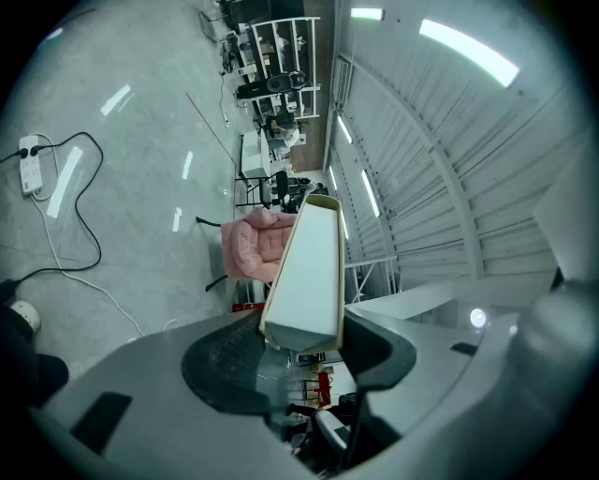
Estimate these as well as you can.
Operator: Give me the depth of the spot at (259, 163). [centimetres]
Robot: 209.1 cm
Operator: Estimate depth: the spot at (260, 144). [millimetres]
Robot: 2181 mm
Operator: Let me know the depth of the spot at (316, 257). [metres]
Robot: 0.102 m
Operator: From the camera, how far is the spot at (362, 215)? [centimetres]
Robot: 461.5 cm
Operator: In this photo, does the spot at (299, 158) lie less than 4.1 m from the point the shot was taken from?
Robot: nope
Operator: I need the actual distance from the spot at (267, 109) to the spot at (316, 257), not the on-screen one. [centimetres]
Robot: 538.6 cm
